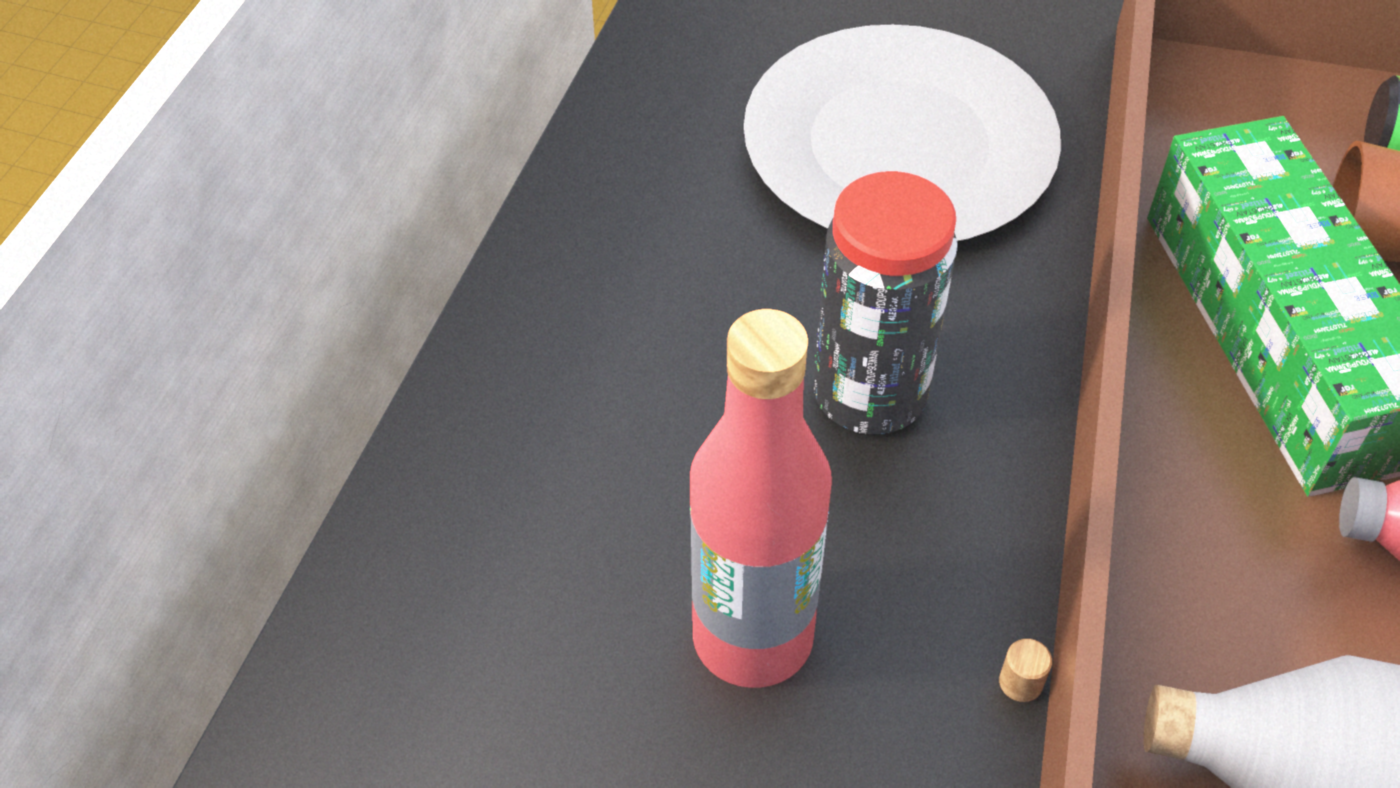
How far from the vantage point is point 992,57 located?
39.12 inches

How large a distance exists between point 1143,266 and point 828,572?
282mm

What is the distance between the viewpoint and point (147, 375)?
2.481 feet

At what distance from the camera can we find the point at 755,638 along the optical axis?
2.302ft

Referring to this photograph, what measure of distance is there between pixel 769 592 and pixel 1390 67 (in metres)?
0.611

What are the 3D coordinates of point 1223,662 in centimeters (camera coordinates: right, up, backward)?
(25.5, -13.1, -74.6)

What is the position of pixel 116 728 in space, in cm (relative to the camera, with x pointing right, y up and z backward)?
(-31.0, -17.8, -81.5)

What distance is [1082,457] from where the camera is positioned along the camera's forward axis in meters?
0.780

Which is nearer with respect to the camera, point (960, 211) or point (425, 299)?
point (960, 211)

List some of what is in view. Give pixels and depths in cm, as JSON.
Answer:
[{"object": "bottle", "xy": [759, 512], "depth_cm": 62.4}, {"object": "box", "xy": [1288, 296], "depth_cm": 79.5}]

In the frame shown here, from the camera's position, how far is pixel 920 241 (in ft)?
2.364

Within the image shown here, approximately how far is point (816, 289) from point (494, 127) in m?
0.340

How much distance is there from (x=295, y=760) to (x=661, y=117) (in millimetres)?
466

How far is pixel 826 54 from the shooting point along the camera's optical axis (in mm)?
999

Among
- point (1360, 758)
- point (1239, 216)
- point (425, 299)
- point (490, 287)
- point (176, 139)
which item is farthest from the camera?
point (425, 299)

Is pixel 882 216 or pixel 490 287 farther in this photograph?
pixel 490 287

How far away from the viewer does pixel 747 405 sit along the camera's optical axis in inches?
23.11

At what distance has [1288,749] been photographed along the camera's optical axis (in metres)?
0.644
